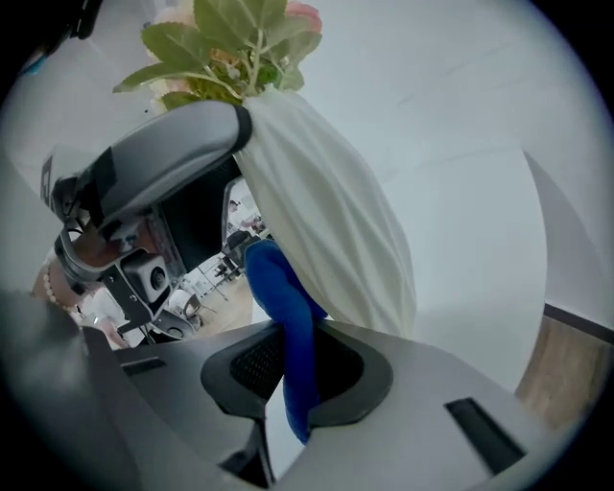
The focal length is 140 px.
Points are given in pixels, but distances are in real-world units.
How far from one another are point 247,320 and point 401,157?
251.2 cm

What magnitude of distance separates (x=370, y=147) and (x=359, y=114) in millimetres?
211

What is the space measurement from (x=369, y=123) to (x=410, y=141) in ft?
0.86

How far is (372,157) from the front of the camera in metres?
0.80

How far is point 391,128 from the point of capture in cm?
55.9

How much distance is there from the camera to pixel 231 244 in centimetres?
201.1

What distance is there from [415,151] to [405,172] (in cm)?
13.7

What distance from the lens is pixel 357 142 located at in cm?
81.8

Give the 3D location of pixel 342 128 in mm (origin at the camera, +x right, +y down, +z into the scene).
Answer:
(263, -812, 819)

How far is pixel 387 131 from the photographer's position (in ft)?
1.96

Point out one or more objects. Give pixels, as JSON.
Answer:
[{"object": "pot", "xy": [326, 221]}]

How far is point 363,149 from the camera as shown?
2.693ft

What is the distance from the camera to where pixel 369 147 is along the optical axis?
0.77m

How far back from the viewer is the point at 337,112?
0.75m

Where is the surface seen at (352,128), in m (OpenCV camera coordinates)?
(0.310, -0.759, 0.765)
